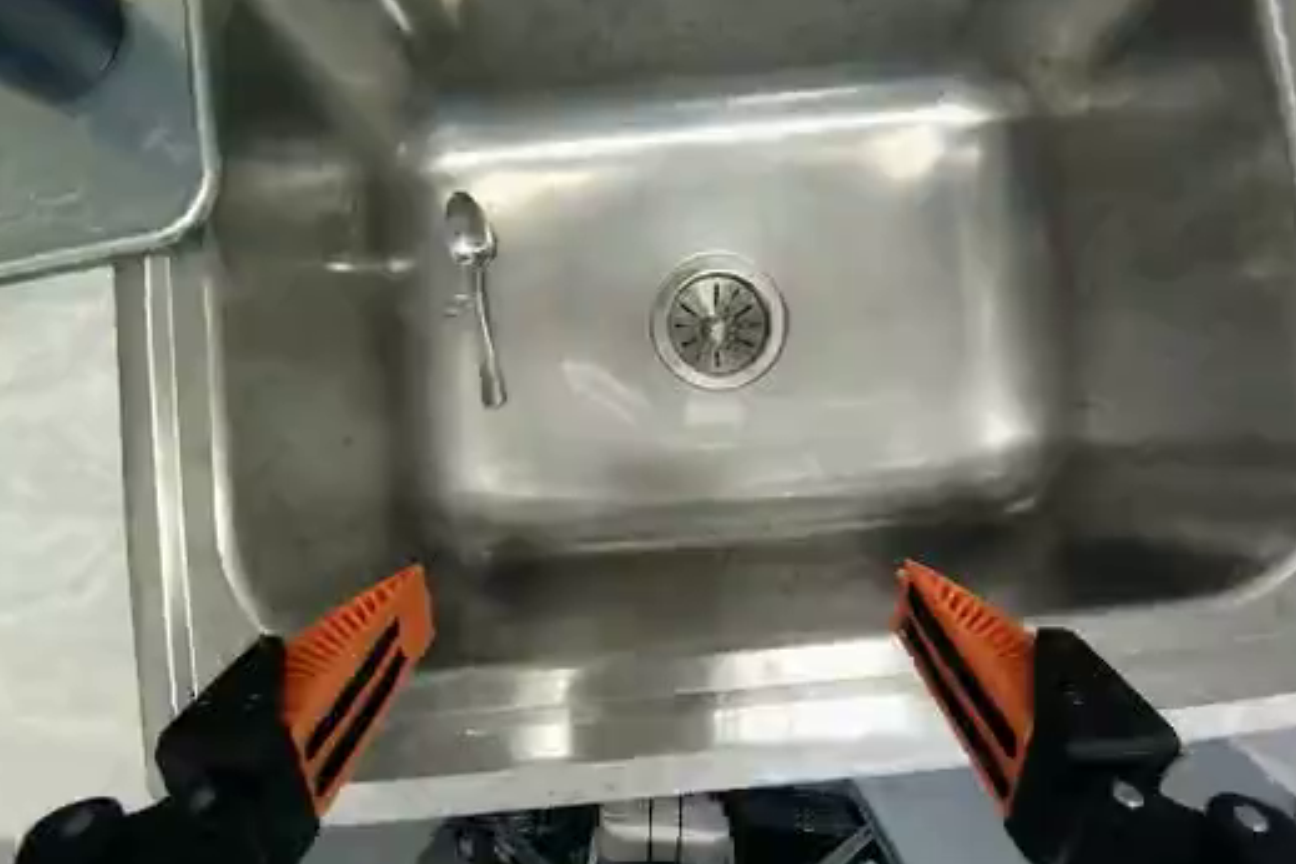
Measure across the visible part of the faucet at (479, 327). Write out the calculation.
Actual size ≈ 17.5 cm
Edge pixels: (466, 192), (487, 408)
Size in the image = sqrt((487 - 466)^2 + (408 - 192)^2) = 217 px
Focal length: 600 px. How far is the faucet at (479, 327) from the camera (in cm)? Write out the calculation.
Distance from the camera = focal length * actual size / size in the image = 600 * 17.5 / 217 = 48.4 cm
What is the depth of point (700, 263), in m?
0.48
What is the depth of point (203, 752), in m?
0.10
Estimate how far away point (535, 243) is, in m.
0.48
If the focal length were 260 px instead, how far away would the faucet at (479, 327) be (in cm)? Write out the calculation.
Distance from the camera = focal length * actual size / size in the image = 260 * 17.5 / 217 = 21.0 cm
